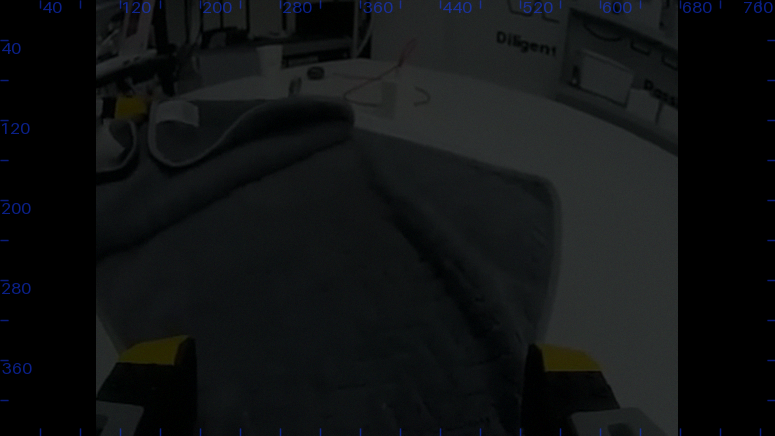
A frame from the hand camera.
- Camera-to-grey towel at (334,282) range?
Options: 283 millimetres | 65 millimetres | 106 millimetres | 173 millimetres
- 173 millimetres
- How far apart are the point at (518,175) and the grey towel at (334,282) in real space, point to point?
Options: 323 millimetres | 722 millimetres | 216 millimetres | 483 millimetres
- 216 millimetres
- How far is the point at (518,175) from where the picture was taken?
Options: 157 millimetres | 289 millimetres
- 289 millimetres
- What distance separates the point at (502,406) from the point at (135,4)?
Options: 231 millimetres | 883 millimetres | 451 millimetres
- 883 millimetres
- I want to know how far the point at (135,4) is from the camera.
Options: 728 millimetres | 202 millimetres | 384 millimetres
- 384 millimetres
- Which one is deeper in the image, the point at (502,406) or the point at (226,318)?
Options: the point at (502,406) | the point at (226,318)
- the point at (226,318)
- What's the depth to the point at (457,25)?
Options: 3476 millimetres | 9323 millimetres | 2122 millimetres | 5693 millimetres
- 2122 millimetres
